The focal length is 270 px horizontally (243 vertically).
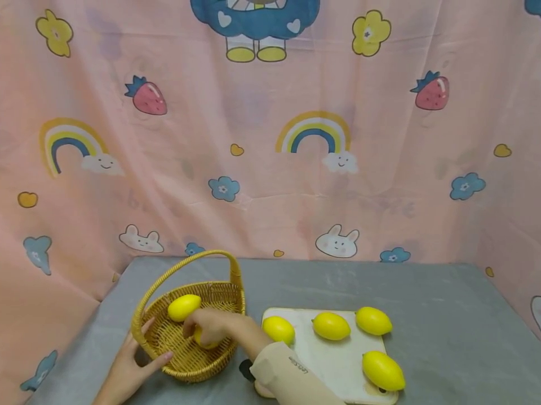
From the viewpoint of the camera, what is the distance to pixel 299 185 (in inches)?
28.04

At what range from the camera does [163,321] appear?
62.1cm

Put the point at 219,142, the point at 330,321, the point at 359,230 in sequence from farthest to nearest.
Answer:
the point at 359,230 > the point at 219,142 > the point at 330,321

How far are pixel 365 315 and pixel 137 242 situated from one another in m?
0.644

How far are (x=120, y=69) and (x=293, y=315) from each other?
690 mm

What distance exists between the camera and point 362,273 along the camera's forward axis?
0.755 m

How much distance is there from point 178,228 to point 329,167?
45.4 cm

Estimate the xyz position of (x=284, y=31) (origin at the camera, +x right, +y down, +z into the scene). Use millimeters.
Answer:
(27, -375, 538)

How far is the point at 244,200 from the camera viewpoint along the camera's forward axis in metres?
0.722

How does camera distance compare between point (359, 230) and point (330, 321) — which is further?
point (359, 230)

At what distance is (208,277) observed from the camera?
75.2 cm

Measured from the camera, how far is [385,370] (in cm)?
49.2

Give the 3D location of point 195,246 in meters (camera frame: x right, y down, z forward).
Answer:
(-0.222, 0.144, 0.806)

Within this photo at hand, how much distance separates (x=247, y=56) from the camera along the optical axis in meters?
0.553

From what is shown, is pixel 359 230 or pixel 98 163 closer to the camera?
pixel 98 163

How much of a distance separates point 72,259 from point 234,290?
361 mm

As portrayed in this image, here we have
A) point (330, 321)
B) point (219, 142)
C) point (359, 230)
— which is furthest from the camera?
point (359, 230)

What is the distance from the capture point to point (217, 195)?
2.320 feet

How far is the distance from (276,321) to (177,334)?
220 mm

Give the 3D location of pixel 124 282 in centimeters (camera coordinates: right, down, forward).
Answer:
(-39.1, 24.0, 73.2)

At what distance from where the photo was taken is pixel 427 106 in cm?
59.1

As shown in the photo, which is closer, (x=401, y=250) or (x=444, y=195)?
(x=444, y=195)

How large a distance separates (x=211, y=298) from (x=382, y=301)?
419mm
